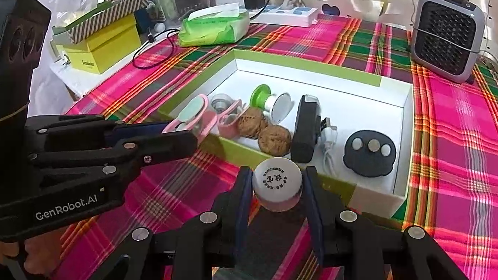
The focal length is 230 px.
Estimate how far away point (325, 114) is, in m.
0.249
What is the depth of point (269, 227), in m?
0.162
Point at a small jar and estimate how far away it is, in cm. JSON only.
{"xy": [276, 183], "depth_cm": 11.6}
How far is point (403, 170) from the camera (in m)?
0.161
